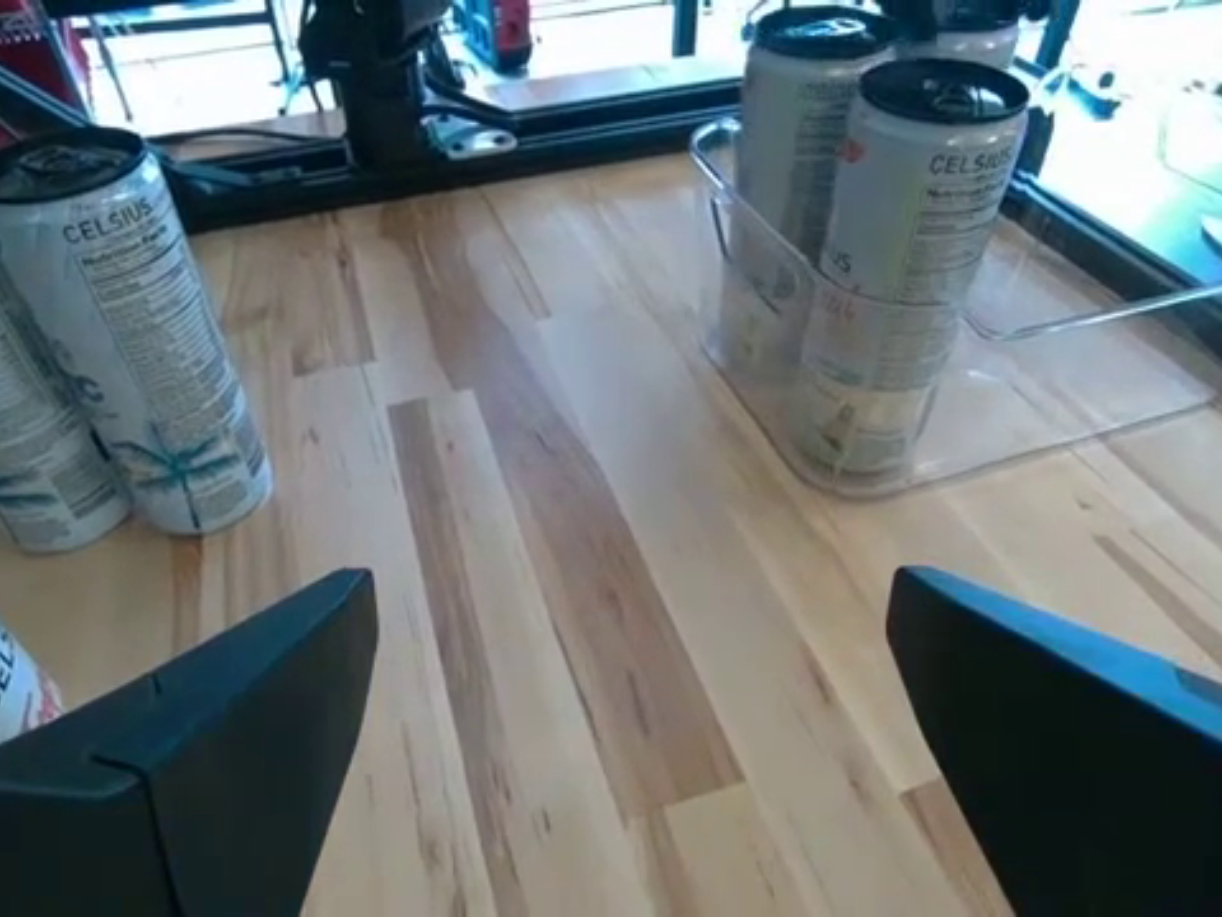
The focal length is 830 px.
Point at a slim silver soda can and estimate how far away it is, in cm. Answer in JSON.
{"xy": [938, 115], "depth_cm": 26.1}
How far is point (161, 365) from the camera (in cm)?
29.6
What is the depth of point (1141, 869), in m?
0.067
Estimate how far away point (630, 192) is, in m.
0.570
